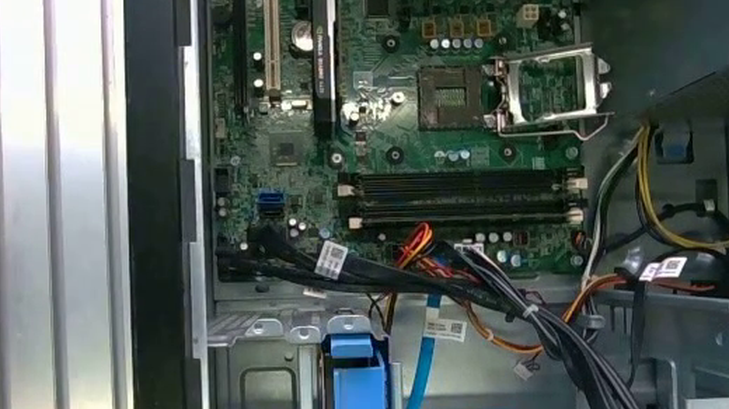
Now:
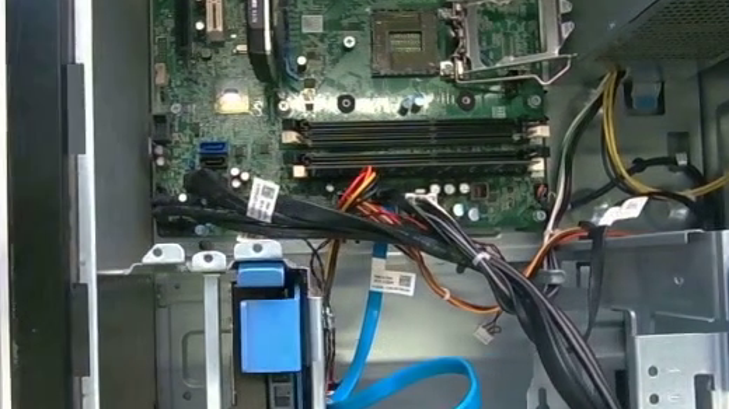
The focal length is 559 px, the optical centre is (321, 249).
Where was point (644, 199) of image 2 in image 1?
[683, 259]
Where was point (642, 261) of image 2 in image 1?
[684, 319]
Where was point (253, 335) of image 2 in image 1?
[344, 400]
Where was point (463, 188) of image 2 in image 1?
[506, 236]
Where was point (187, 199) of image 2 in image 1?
[250, 250]
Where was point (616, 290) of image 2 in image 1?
[653, 338]
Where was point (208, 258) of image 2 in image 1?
[303, 332]
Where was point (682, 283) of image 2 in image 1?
[723, 344]
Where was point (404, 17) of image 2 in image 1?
[449, 73]
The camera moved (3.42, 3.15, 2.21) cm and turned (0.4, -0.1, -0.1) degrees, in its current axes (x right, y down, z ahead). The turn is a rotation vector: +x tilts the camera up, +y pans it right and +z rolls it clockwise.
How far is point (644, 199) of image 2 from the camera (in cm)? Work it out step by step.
In image 1: (683, 259)
Lens distortion: small
Without the rotation = (683, 259) rotated by (-0.4, 0.1, 0.1) degrees = (684, 264)
Shift in y = 264 − 199 = 65 px
Pixels from centre = 264 − 249 = 15 px
Depth = (focal length × move down − pixels from centre × move ahead) ÷ shift = (559 × 3.15 − 15 × 2.21) ÷ 65 = (1760.85 − 33.15) ÷ 65 = 1727.7 ÷ 65 = 26.6 cm
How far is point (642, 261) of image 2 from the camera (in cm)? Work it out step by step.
In image 1: (684, 319)
Lens distortion: small
Without the rotation = (684, 319) rotated by (-0.4, 0.1, 0.1) degrees = (686, 324)
Shift in y = 324 − 261 = 63 px
Pixels from centre = 324 − 249 = 75 px
Depth = (focal length × move down − pixels from centre × move ahead) ÷ shift = (559 × 3.15 − 75 × 2.21) ÷ 63 = (1760.85 − 165.75) ÷ 63 = 1595.1 ÷ 63 = 25.3 cm
